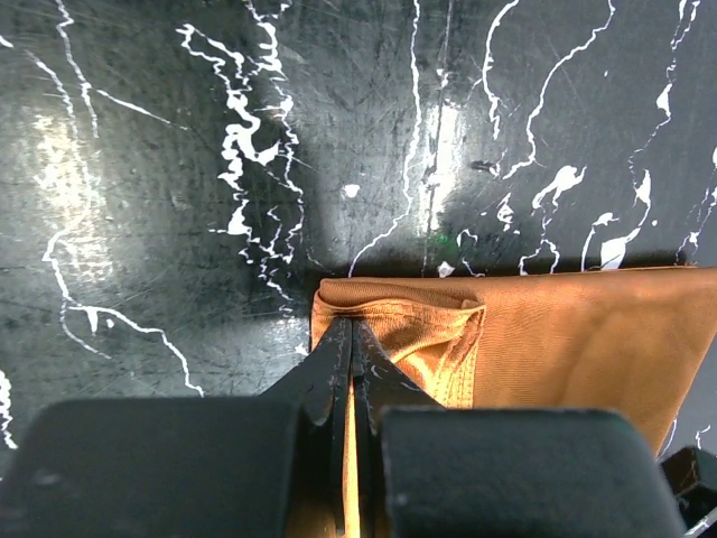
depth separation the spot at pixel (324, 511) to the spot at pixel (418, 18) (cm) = 5.8
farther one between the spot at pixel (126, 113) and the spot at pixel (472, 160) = spot at pixel (472, 160)
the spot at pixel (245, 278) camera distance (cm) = 14.1
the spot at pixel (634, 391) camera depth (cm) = 21.4
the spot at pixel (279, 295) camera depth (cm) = 14.7
